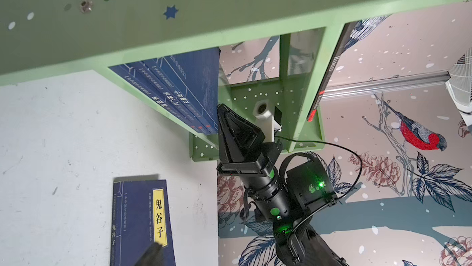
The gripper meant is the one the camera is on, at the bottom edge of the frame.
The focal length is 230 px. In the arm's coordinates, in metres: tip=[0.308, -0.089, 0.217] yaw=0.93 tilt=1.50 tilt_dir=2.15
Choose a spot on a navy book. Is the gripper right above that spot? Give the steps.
Navy book: at (141, 227)
Going straight down, the gripper lands: left of the image
Error right in the image ≈ 0.230 m
Error up in the image ≈ 0.102 m
Image right, in the arm's axes = (cos(yaw), sin(yaw)) = (cos(0.93), sin(0.93)) = (0.598, 0.802)
Image up, in the arm's axes = (-sin(yaw), cos(yaw)) = (-0.802, 0.598)
Move = error right × image right + error up × image up = 0.230 × (0.598, 0.802) + 0.102 × (-0.802, 0.598) = (0.056, 0.245) m
Goal = tip + move = (0.308, -0.089) + (0.056, 0.245) = (0.364, 0.156) m
Distance to move = √(0.056² + 0.245²) = 0.251 m
Lined up (within 0.02 m)? 0.251 ≥ 0.02, so no
